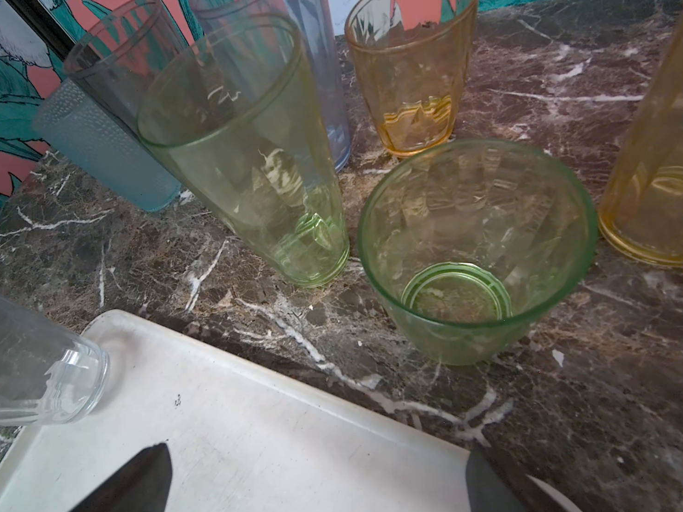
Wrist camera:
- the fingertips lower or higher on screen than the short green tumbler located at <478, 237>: lower
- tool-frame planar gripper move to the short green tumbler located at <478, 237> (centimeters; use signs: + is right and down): [9.2, -3.1]
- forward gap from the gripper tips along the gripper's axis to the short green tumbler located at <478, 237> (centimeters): 10.9
